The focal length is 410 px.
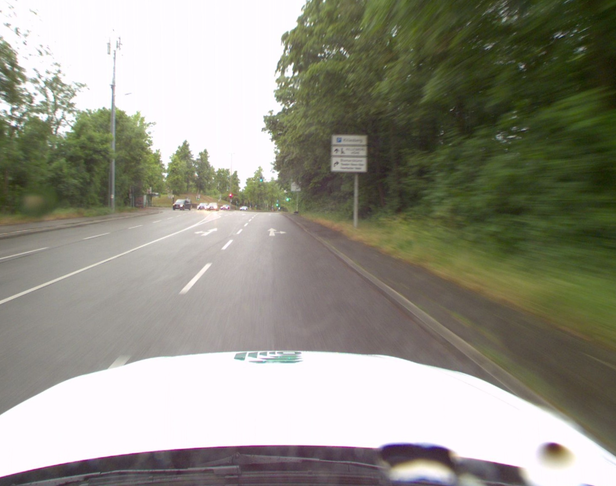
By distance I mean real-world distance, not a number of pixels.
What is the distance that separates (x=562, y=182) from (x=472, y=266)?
73.7 inches

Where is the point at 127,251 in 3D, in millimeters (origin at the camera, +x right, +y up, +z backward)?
(-5495, -238, -11968)

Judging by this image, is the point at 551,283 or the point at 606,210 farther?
the point at 606,210

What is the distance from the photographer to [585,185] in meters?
6.11

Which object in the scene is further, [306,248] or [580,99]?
[306,248]

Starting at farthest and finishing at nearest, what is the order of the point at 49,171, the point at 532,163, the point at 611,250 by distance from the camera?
1. the point at 49,171
2. the point at 532,163
3. the point at 611,250

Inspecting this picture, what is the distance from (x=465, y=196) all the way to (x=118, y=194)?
41.6m

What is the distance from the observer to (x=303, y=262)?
10119mm

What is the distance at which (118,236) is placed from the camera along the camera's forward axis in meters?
16.7

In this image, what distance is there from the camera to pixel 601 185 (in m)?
6.15

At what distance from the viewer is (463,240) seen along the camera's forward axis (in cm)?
1068

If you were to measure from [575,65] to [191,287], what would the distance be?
6819 mm

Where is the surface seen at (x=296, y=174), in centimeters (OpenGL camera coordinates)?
(-105, 527, -3124)

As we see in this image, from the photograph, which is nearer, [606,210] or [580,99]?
[580,99]

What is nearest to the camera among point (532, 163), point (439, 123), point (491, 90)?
point (532, 163)

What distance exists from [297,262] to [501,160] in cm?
489

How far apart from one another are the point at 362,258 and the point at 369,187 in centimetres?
1053

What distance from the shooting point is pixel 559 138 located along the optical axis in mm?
6293

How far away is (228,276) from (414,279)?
348 cm

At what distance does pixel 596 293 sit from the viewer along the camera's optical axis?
454cm

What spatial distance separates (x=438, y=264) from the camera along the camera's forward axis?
8419mm

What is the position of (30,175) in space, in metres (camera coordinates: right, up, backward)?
(-17.92, 4.25, -24.26)

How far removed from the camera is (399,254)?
1024 centimetres
